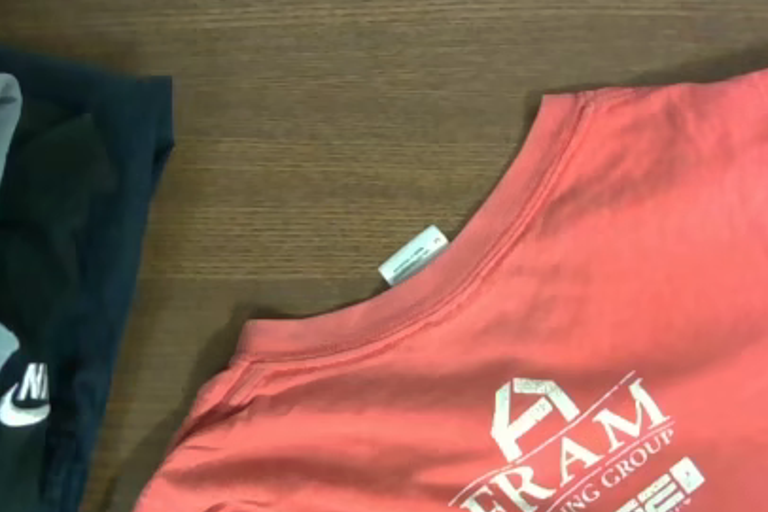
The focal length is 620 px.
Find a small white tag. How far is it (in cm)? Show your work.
Position in the image: (403, 265)
Edges: (385, 279), (441, 234)
Size in the image = sqrt((441 - 385)^2 + (279 - 234)^2) = 72 px
Physical size ≈ 3.3 cm
Depth = focal length * physical size / size in the image = 620 * 3.3 / 72 = 28.4 cm
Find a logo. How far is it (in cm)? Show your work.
Position in the image: (17, 416)
Edges: (23, 376), (23, 426)
Size in the image = 426 - 376 = 50 px
Physical size ≈ 1.9 cm
Depth = focal length * physical size / size in the image = 620 * 1.9 / 50 = 23.6 cm
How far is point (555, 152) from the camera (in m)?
0.286
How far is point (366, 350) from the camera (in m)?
0.281
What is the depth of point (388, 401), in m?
0.280
